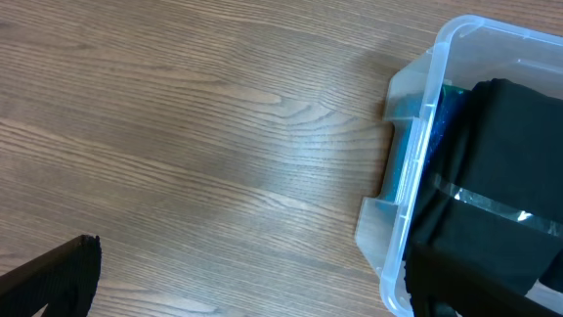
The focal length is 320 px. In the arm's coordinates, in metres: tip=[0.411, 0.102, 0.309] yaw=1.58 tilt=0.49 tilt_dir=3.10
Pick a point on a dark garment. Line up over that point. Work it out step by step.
Dark garment: pixel (498, 155)
Spot straight below the gripper: (244, 176)
Offset right in the image ≈ 0.261 m
Offset up in the image ≈ 0.031 m
Image right, in the arm's axes = (cos(yaw), sin(yaw)) = (cos(1.58), sin(1.58)) = (-0.009, 1.000)
Image up, in the arm's axes = (-sin(yaw), cos(yaw)) = (-1.000, -0.009)
Move = offset right * image right + offset up * image up = 0.261 * (-0.009, 1.000) + 0.031 * (-1.000, -0.009) = (-0.033, 0.261) m
Target = tip + move = (0.411, 0.102) + (-0.033, 0.261) = (0.378, 0.363) m
Distance to move = sqrt((-0.033)^2 + 0.261^2) = 0.263 m
Lined up to begin with (within 0.02 m)? 0.263 >= 0.02, so no
